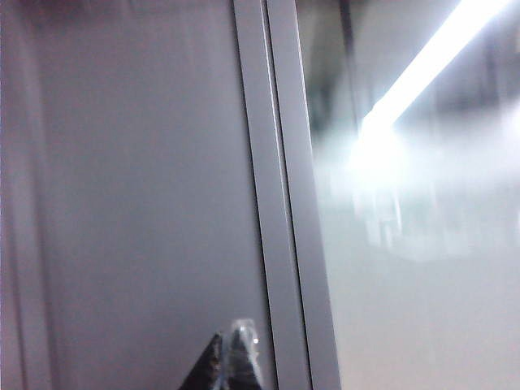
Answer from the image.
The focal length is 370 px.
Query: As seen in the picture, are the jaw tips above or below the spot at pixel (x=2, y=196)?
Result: below
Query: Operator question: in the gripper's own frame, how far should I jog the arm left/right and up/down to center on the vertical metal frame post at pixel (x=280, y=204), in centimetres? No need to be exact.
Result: 2 centimetres right, then 9 centimetres down
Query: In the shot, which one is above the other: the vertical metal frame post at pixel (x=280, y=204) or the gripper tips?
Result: the vertical metal frame post at pixel (x=280, y=204)
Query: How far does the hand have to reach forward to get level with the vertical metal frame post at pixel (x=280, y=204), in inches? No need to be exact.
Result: 8 inches
